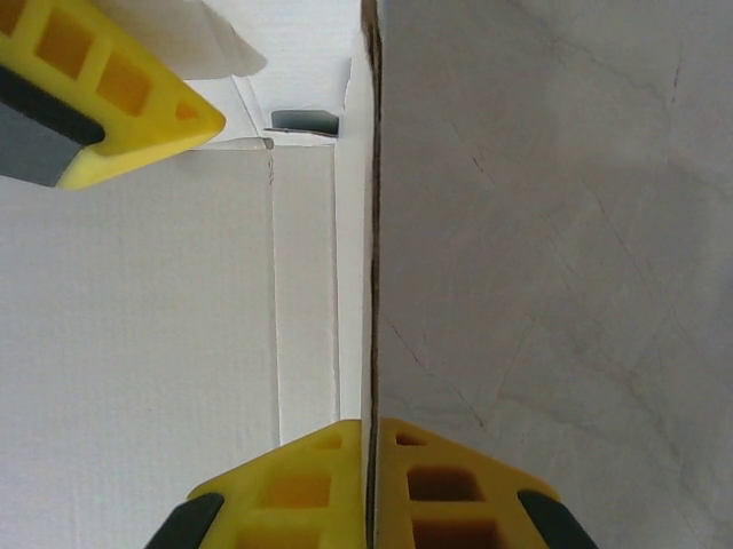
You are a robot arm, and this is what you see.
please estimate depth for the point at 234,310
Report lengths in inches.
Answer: 8.2 in
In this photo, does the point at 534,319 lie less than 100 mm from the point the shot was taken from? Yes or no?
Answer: no
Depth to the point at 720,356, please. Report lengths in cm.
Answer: 23.7 cm
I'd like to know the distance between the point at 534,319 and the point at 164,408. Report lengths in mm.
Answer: 182 mm
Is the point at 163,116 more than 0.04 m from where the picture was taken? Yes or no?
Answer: yes
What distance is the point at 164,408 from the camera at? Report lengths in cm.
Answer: 20.7 cm
